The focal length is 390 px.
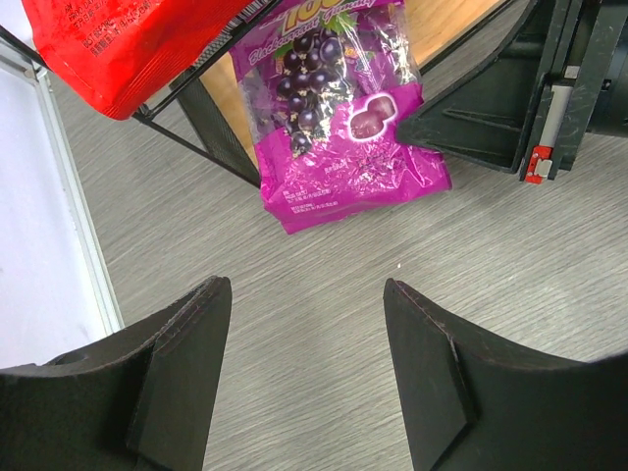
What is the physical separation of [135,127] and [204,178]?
0.115 meters

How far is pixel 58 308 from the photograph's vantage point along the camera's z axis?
0.403m

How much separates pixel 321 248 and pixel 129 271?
0.210 m

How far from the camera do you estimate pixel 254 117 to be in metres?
0.276

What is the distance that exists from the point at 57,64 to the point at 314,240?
218mm

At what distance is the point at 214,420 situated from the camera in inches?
13.37

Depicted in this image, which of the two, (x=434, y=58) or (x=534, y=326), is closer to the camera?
(x=534, y=326)

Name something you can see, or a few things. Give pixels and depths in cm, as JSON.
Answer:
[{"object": "red bag", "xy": [119, 40], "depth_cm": 14.6}]

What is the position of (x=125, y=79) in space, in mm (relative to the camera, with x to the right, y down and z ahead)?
(-79, -66, 159)

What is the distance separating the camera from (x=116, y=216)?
1.346ft

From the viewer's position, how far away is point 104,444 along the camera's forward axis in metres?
0.063

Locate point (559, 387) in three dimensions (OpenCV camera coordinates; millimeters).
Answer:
(30, 18, 46)

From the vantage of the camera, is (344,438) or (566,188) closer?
(566,188)

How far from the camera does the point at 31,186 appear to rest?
1.465 feet

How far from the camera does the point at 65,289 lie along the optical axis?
0.417 metres

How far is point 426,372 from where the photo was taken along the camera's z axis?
95 millimetres

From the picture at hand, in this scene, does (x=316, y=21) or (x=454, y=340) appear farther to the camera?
(x=316, y=21)

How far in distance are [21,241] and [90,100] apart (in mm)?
331
